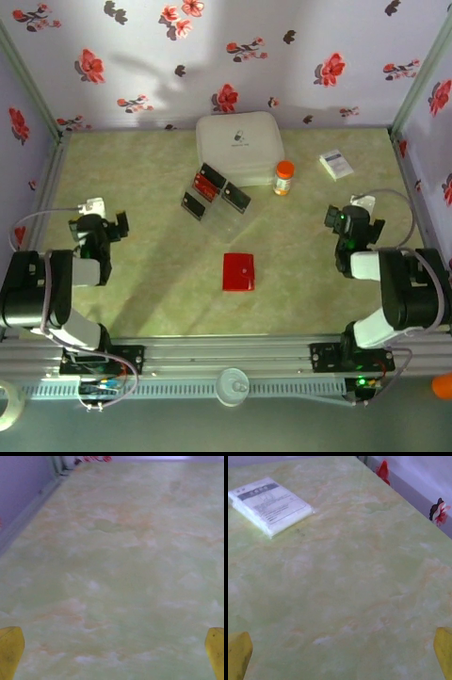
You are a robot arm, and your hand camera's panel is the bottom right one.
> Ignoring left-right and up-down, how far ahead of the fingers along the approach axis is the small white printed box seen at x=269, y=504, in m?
0.179 meters ahead.
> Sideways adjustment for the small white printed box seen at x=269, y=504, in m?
0.092 meters to the left, roughly.
